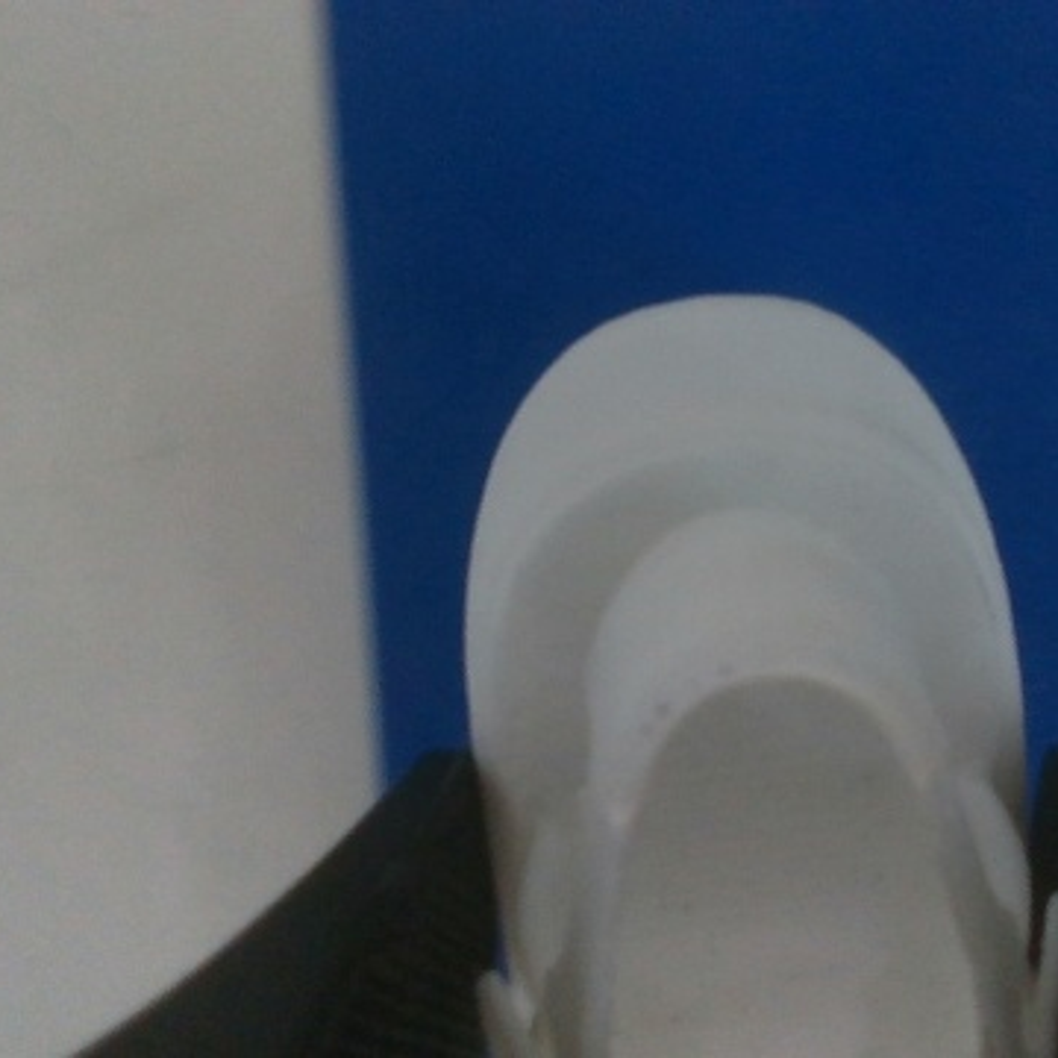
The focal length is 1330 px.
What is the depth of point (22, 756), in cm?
16.0
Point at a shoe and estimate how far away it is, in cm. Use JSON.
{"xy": [745, 618], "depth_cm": 14.9}
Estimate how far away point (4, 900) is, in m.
0.165
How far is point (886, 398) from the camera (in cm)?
15.2
